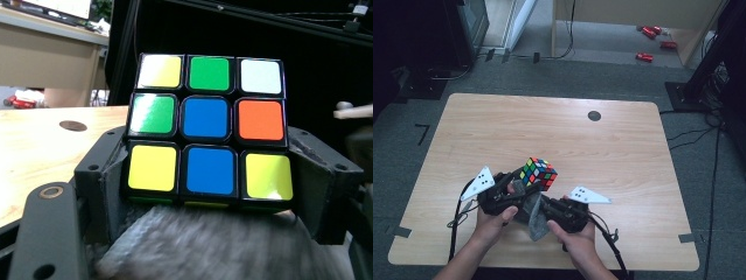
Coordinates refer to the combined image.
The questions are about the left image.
Of point (53, 67) and point (260, 84), the more distant from the viewpoint is point (53, 67).
The camera is separated from point (29, 84) by 153.2 centimeters.
Comparing how far point (25, 16) and the puzzle cube located at (210, 132) are from the camera, the farther is point (25, 16).
Out of point (196, 160) and point (361, 143), the one further from the camera is point (361, 143).
The distance from the camera to point (143, 188) is 8.3 centimeters.
